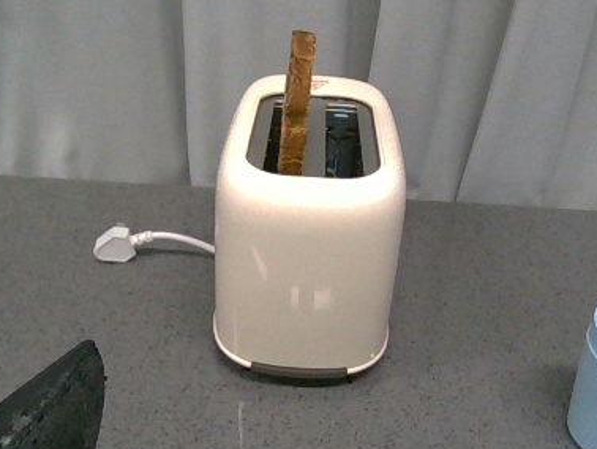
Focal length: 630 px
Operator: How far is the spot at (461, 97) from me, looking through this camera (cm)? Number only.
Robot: 66.7
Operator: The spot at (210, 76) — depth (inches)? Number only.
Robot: 26.0
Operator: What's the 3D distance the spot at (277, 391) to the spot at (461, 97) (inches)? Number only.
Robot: 14.9
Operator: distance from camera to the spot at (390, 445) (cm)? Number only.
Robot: 42.6
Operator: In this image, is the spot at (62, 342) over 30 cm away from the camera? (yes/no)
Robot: yes
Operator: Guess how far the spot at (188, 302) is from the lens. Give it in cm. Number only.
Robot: 54.5
